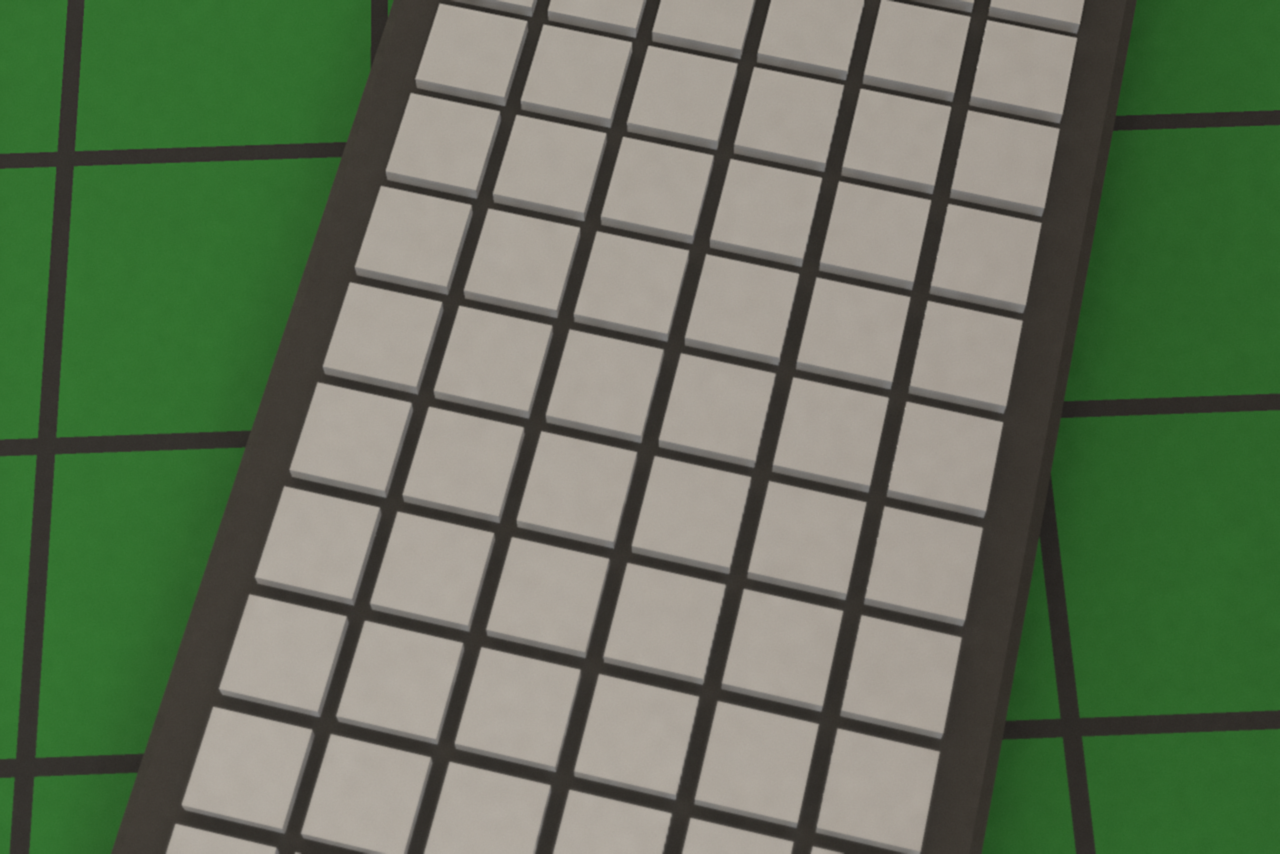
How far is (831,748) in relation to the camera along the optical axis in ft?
1.21

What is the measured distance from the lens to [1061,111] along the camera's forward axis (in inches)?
16.18

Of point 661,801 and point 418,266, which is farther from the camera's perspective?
point 418,266

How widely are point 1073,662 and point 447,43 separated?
15.2cm

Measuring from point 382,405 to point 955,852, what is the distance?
11.6 cm

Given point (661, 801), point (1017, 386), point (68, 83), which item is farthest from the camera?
point (68, 83)

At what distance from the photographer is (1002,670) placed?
0.37 meters

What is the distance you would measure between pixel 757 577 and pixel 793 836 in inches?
1.65

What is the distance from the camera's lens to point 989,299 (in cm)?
39.7

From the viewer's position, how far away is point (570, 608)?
14.74 inches

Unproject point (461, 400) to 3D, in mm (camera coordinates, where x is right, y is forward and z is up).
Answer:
(-29, 391, 4)

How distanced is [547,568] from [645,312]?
4.8 centimetres

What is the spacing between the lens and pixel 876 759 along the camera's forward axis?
1.196 feet

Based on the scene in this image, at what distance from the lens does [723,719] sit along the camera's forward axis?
1.204 ft

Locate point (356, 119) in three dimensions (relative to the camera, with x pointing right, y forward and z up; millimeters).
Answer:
(-50, 416, 54)

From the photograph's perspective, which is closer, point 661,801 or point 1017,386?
point 661,801

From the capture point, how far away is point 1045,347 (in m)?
0.40

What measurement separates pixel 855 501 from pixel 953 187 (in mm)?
61

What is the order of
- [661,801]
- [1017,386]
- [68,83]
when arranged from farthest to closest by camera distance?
[68,83], [1017,386], [661,801]

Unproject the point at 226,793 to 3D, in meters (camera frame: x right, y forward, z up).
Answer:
(-0.063, 0.362, -0.056)

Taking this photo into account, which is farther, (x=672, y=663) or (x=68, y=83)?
(x=68, y=83)

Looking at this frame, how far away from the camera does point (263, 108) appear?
43.1 centimetres

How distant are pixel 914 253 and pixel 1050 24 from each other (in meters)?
0.05
